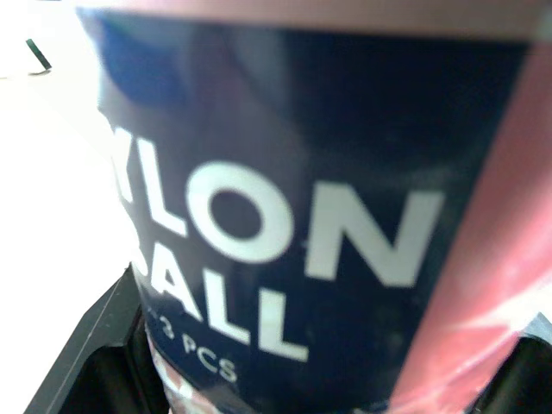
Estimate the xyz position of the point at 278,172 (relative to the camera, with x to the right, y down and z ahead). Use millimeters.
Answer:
(0, -4, 39)

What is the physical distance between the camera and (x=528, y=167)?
0.04 m

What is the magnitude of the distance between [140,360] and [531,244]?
0.07 metres

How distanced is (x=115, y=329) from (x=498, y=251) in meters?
0.06

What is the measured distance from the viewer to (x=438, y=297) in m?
0.04

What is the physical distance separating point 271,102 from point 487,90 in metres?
0.02

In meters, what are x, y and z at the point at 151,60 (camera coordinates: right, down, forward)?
(-0.014, -0.017, 0.038)

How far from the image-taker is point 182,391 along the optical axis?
6.2 cm

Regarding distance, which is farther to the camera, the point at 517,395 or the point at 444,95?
the point at 517,395

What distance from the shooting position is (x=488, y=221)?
0.132 feet

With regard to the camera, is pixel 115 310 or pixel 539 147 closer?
pixel 539 147

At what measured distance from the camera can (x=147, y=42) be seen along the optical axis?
3.7 cm

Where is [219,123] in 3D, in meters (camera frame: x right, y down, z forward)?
(-0.007, -0.010, 0.039)

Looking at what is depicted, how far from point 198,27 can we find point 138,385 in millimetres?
63

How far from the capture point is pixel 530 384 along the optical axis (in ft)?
0.20

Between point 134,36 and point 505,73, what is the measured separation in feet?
0.13

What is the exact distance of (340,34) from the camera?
32mm

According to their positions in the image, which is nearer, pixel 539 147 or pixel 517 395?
pixel 539 147

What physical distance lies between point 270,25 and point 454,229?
0.101 feet

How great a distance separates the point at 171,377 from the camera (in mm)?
61

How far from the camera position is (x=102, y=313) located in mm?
63
